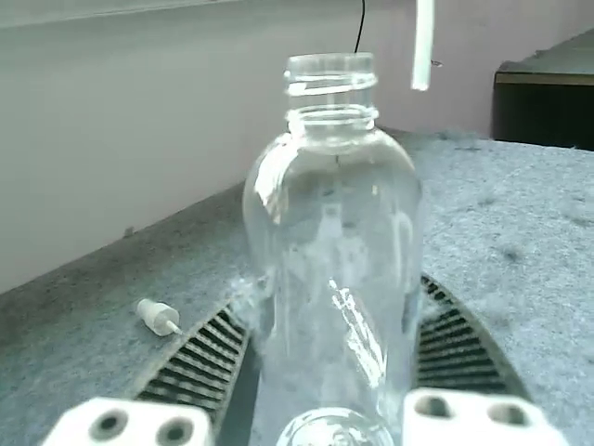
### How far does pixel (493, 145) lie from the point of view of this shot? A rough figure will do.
approx. 61 centimeters

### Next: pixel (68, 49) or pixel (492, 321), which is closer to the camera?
pixel (492, 321)

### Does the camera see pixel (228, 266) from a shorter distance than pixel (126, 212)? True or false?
true

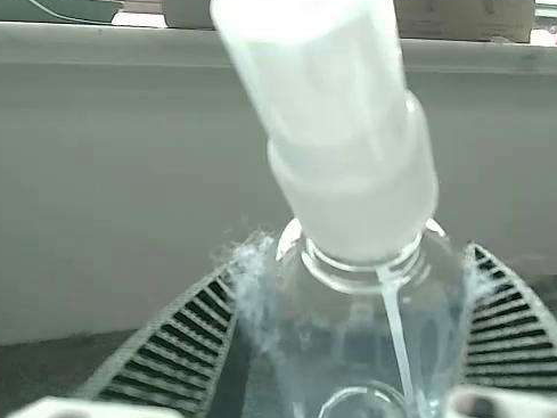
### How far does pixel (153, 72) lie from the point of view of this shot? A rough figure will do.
approx. 43 centimeters

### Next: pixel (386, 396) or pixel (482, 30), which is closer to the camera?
pixel (386, 396)

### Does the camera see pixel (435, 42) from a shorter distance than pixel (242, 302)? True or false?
false

